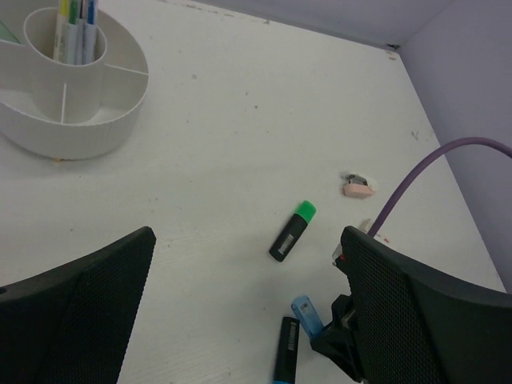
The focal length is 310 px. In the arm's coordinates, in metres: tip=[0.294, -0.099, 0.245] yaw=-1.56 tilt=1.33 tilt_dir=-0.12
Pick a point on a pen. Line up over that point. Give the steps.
Pen: pixel (70, 43)
Where the gripper would land: (147, 303)
Error right in the image ≈ -0.121 m
Error up in the image ≈ 0.201 m
Image right, in the arm's axes = (cos(yaw), sin(yaw)) = (cos(-1.56), sin(-1.56)) = (0.011, -1.000)
Image up, in the arm's axes = (-sin(yaw), cos(yaw)) = (1.000, 0.011)
Move = error right × image right + error up × image up = -0.121 × (0.011, -1.000) + 0.201 × (1.000, 0.011) = (0.200, 0.123) m
New position = tip + move = (0.294, -0.099) + (0.200, 0.123) = (0.494, 0.024) m
Length of the move = √(0.200² + 0.123²) = 0.235 m
Lined up already (within 0.02 m)? 0.235 ≥ 0.02, so no
